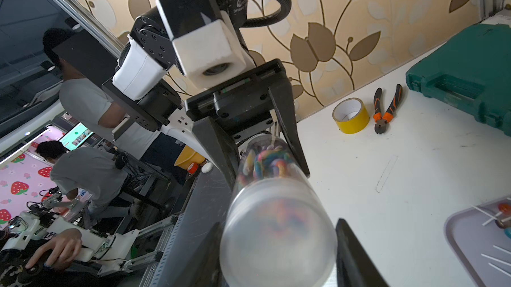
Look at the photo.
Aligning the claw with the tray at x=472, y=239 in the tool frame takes 28 centimeters to the right and 17 centimeters down.
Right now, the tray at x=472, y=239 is 35 centimeters from the gripper tips.
